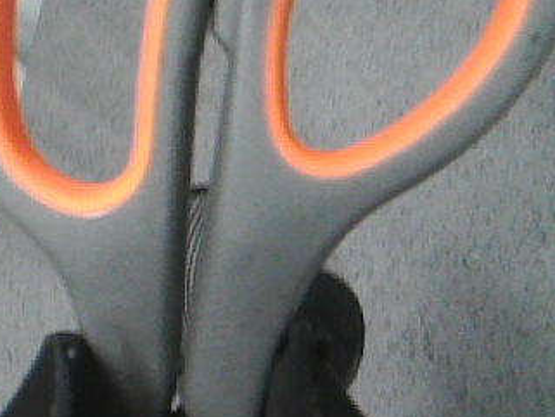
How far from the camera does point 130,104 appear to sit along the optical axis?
641 millimetres

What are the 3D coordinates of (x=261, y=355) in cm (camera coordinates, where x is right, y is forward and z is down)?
(-0.2, 11.2, 1.9)

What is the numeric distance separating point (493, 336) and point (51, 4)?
57.0 centimetres

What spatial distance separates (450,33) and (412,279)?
14.7cm

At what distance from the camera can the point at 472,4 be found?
0.49m

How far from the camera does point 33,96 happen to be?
0.74 m

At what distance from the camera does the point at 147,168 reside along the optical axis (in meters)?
0.11

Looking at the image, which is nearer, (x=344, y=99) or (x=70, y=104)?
(x=344, y=99)

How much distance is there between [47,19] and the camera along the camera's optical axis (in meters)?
0.79

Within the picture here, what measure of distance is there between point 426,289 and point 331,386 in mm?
330

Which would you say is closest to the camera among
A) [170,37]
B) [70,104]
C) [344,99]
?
[170,37]

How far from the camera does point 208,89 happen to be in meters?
0.41

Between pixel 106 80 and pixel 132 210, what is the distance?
0.59m

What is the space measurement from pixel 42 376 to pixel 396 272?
0.35 m

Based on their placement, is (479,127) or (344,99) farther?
(344,99)

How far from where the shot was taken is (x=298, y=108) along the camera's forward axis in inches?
20.91

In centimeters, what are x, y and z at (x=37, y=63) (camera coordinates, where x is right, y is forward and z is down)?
(-22.0, 76.0, -13.3)

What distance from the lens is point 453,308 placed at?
1.347ft

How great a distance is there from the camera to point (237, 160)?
0.11 metres

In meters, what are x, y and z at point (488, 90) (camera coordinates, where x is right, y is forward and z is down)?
(0.024, 0.102, -0.014)

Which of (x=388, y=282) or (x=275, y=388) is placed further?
(x=388, y=282)

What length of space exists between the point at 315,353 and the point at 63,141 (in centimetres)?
59.4

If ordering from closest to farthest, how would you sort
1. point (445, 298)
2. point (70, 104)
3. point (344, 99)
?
1. point (445, 298)
2. point (344, 99)
3. point (70, 104)
